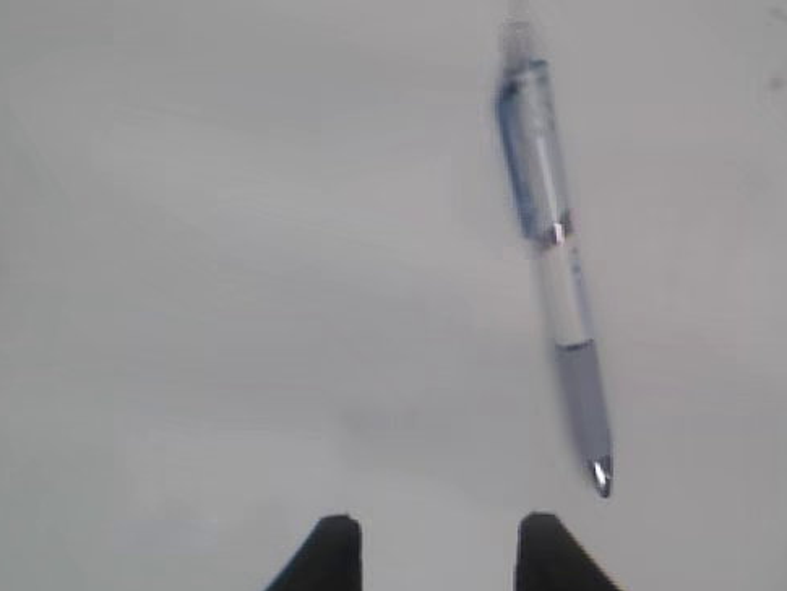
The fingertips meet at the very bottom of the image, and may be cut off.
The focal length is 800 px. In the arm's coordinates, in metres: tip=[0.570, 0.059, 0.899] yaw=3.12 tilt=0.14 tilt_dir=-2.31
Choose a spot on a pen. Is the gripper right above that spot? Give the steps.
Pen: pixel (524, 96)
Going straight down, the gripper lands at: (396, 353)
Gap right in the image ≈ 0.036 m
Gap up in the image ≈ 0.076 m
Image right, in the arm's axes = (cos(yaw), sin(yaw)) = (cos(3.12), sin(3.12)) = (-1.000, 0.022)
Image up, in the arm's axes = (-sin(yaw), cos(yaw)) = (-0.022, -1.000)
Move = gap right × image right + gap up × image up = 0.036 × (-1.000, 0.022) + 0.076 × (-0.022, -1.000) = (-0.038, -0.075) m
Target = tip + move = (0.570, 0.059) + (-0.038, -0.075) = (0.532, -0.016) m
Length of the move = √((-0.038)² + (-0.075)²) = 0.084 m
Lined up (within 0.02 m)? 0.084 ≥ 0.02, so no
